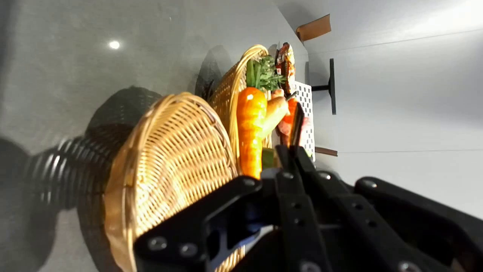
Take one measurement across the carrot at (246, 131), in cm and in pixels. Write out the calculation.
Actual size ≈ 2.7 cm
Edges: (238, 131), (261, 133)
Size in pixels = √((261 - 238)² + (133 - 131)²) = 23 px
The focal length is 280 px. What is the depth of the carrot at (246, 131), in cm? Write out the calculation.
Depth = focal length · actual size / size in pixels = 280 · 2.7 / 23 = 32.9 cm
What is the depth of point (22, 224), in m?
0.155
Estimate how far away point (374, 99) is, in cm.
304.9
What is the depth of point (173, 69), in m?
0.305
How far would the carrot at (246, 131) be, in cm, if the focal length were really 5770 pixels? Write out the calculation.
Depth = focal length · actual size / size in pixels = 5770 · 2.7 / 23 = 677.3 cm
